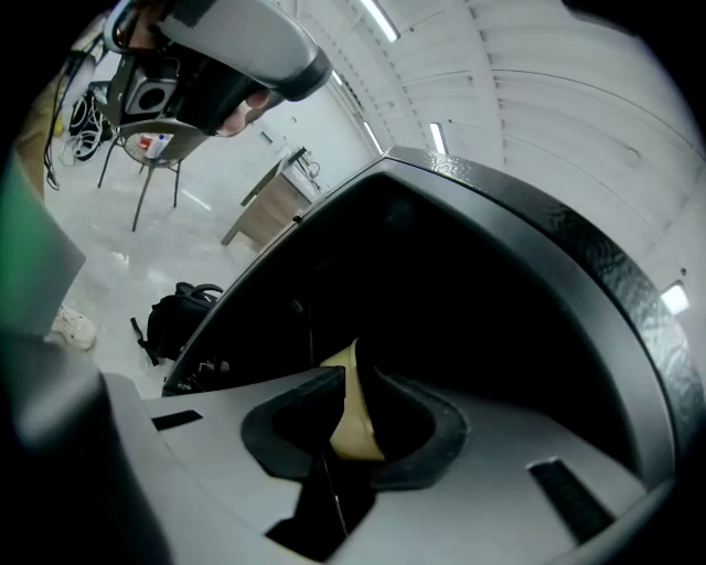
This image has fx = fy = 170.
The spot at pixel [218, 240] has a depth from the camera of 1.093 m.
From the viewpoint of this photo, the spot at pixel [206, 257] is 0.944 m away.
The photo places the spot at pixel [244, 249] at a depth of 1.307 m.
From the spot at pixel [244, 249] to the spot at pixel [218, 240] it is 0.242 m.
